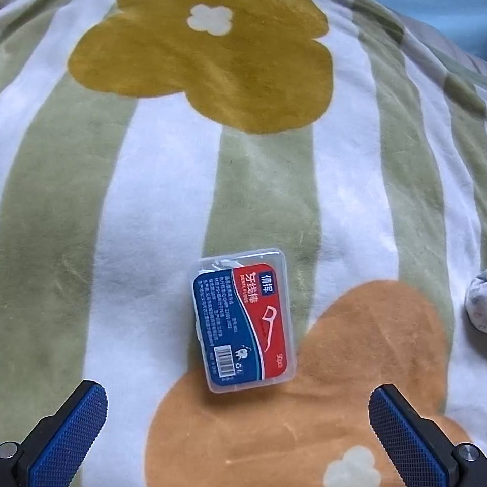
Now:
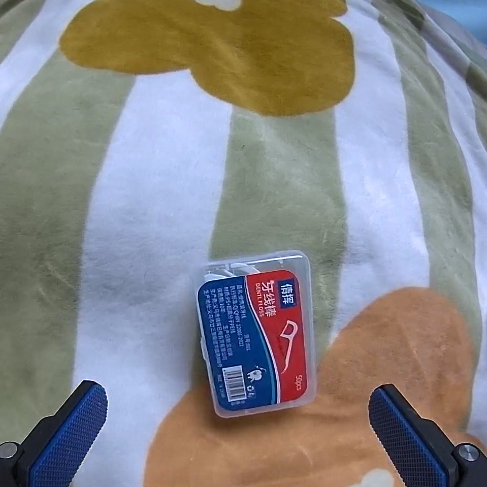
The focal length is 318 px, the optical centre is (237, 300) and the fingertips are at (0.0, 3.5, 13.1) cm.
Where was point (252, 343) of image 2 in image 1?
[239, 326]
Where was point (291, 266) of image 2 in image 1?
[270, 260]
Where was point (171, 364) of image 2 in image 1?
[171, 349]
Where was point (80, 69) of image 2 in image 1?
[89, 92]
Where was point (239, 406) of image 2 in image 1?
[229, 382]
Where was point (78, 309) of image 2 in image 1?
[91, 301]
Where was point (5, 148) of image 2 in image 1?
[25, 161]
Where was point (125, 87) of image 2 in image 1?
[129, 109]
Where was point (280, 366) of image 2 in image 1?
[263, 345]
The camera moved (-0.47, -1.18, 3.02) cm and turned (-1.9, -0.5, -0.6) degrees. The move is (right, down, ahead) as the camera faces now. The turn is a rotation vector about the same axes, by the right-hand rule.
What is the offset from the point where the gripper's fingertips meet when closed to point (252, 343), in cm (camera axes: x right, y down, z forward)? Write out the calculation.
Same point in image 1: (239, 326)
Lens distortion: small
Corrected for the turn = (239, 326) rotated by (1.9, 0.5, 0.6) degrees = (242, 315)
Disparity in y = 315 − 343 = -28 px
Pixels from centre = 315 − 300 = 15 px
Depth = (focal length × move down − pixels from centre × move ahead) / disparity = (318 × (-1.18) − 15 × 3.02) / (-28) = (-375.24 − 45.3) / (-28) = -420.54 / (-28) = 15.0 cm
Right of the camera = (x − centre x) × depth / focal length = (252 − 237) × 15.0 / 318 = 0.7 cm
Down from the camera = (y − centre y) × depth / focal length = (343 − 300) × 15.0 / 318 = 2.0 cm
From the fingertips = (right, down, depth) − fingertips = (0.7, 2.0, 15.0) − (0.0, 3.5, 13.1) = (0.7, -1.5, 1.9) cm
Between the fingers? no
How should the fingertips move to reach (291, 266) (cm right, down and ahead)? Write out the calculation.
Same point in image 1: (270, 260)
Lens distortion: small
Corrected for the turn = (270, 260) rotated by (1.9, 0.5, 0.6) degrees = (273, 250)
Disparity in x = 273 − 291 = -18 px
Pixels from centre = 273 − 237 = 36 px
Depth = (focal length × move right − pixels from centre × move ahead) / disparity = (318 × (-0.47) − 36 × 3.02) / (-18) = (-149.46 − 108.72) / (-18) = -258.18 / (-18) = 14.3 cm
Right of the camera = (x − centre x) × depth / focal length = (291 − 237) × 14.3 / 318 = 2.4 cm
Down from the camera = (y − centre y) × depth / focal length = (266 − 300) × 14.3 / 318 = -1.5 cm
From the fingertips = (right, down, depth) − fingertips = (2.4, -1.5, 14.3) − (0.0, 3.5, 13.1) = (2.4, -5.0, 1.2) cm
Between the fingers? no
